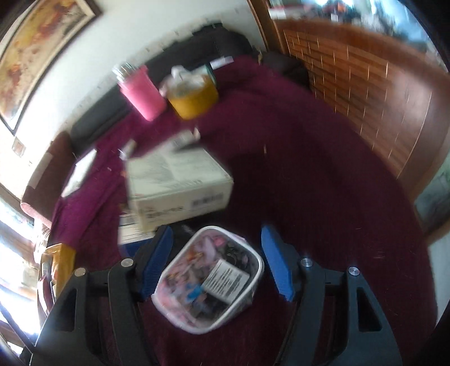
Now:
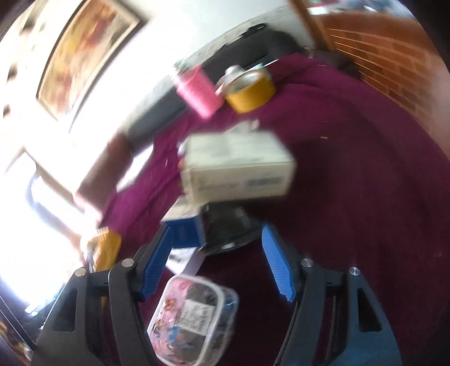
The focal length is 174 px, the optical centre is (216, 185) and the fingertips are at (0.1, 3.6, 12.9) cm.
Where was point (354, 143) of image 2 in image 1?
[295, 156]
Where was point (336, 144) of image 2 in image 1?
[275, 156]
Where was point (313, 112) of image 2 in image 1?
[255, 123]
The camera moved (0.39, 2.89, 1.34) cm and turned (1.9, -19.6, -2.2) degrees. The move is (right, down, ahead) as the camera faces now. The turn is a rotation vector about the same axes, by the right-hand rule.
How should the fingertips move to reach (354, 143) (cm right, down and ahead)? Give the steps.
Same point in image 1: (295, 156)
Lens distortion: too large to triangulate
Estimated depth ~ 17.2 cm
Right of the camera ~ 18.3 cm
Down from the camera ~ -5.6 cm
From the fingertips = (right, down, depth) - fingertips = (18.3, -5.6, 17.2) - (0.1, 3.6, 12.9) = (18.2, -9.2, 4.3) cm
Between the fingers? no
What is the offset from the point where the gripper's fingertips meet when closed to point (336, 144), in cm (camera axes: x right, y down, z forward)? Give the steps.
Same point in image 1: (275, 156)
Lens distortion: too large to triangulate
Estimated depth ~ 19.2 cm
Right of the camera ~ 16.4 cm
Down from the camera ~ -5.7 cm
From the fingertips = (right, down, depth) - fingertips = (16.4, -5.7, 19.2) - (0.1, 3.6, 12.9) = (16.3, -9.3, 6.3) cm
Between the fingers? no
